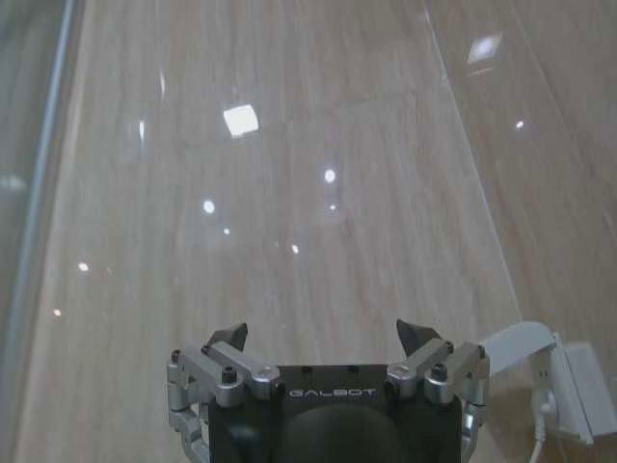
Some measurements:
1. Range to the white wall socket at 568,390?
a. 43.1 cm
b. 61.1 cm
a
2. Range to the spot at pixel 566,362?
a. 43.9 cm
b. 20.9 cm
a
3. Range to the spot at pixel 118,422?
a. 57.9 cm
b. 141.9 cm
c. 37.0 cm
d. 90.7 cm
a
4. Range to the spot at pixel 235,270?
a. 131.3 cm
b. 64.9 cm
b
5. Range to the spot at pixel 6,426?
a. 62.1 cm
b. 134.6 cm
a
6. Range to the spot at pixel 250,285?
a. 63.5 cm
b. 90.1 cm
a
